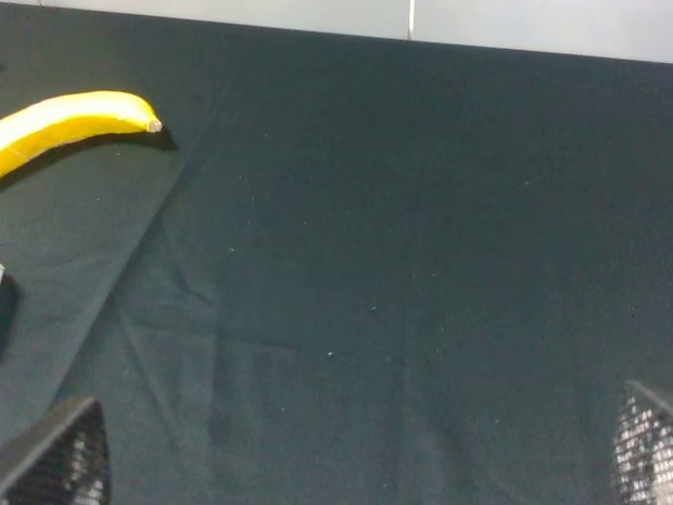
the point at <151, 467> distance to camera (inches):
14.8
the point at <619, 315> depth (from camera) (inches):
17.0
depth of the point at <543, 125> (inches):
22.0
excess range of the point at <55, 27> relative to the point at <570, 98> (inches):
4.4
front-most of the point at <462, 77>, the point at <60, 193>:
point at <60, 193>
